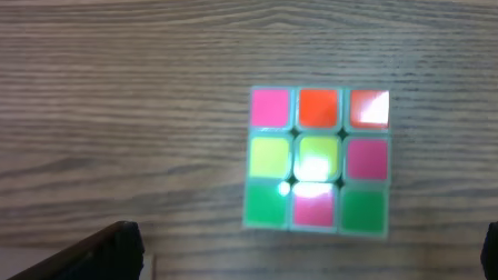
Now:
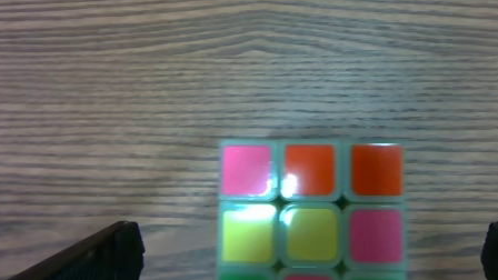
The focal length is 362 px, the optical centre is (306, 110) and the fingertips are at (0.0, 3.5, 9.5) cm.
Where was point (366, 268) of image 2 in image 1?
[358, 183]
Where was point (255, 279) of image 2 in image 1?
[274, 189]
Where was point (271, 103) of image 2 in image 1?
[292, 67]
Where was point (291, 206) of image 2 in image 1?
[303, 135]
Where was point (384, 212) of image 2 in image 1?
[374, 142]
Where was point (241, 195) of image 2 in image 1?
[266, 126]
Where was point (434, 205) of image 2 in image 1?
[426, 154]
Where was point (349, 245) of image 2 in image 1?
[346, 165]
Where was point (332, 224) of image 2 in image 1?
[334, 150]
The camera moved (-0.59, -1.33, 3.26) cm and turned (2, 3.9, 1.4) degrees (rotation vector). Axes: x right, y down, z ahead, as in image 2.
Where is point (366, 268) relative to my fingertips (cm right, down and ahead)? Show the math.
In image 1: (358, 183)
Lens distortion: small
Without the rotation = (358, 183) rotated by (-2, -3.9, -1.4) degrees = (335, 195)
Disparity in y = 195 - 268 = -73 px
Pixels from centre = 195 - 110 = 85 px
Depth = (focal length * move down - pixels from centre * move ahead) / disparity = (362 * (-1.33) - 85 * 3.26) / (-73) = (-481.46 - 277.1) / (-73) = -758.56 / (-73) = 10.4 cm
Right of the camera = (x - centre x) * depth / focal length = (366 - 306) * 10.4 / 362 = 1.7 cm
Down from the camera = (y - centre y) * depth / focal length = (268 - 110) * 10.4 / 362 = 4.5 cm
From the fingertips = (right, down, depth) - fingertips = (1.7, 4.5, 10.4) - (0.0, 3.5, 9.5) = (1.7, 1.0, 0.9) cm
Between the fingers? maybe
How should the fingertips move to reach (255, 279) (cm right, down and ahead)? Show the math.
In image 1: (274, 189)
Lens distortion: small
Without the rotation = (274, 189) rotated by (-2, -3.9, -1.4) degrees = (251, 204)
Disparity in y = 204 - 279 = -75 px
Pixels from centre = 204 - 110 = 94 px
Depth = (focal length * move down - pixels from centre * move ahead) / disparity = (362 * (-1.33) - 94 * 3.26) / (-75) = (-481.46 - 306.44) / (-75) = -787.9 / (-75) = 10.5 cm
Right of the camera = (x - centre x) * depth / focal length = (255 - 306) * 10.5 / 362 = -1.5 cm
Down from the camera = (y - centre y) * depth / focal length = (279 - 110) * 10.5 / 362 = 4.9 cm
From the fingertips = (right, down, depth) - fingertips = (-1.5, 4.9, 10.5) - (0.0, 3.5, 9.5) = (-1.5, 1.4, 1.0) cm
Between the fingers? maybe
